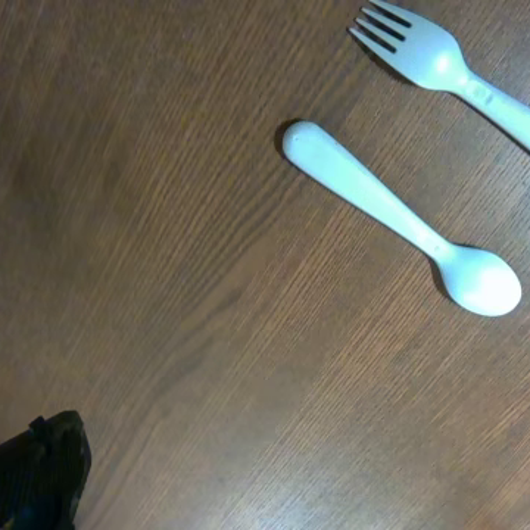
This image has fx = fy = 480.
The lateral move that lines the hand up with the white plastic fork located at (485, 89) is 79 mm right.
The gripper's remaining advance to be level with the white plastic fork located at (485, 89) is 171 mm.
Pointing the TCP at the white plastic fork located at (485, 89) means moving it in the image up.
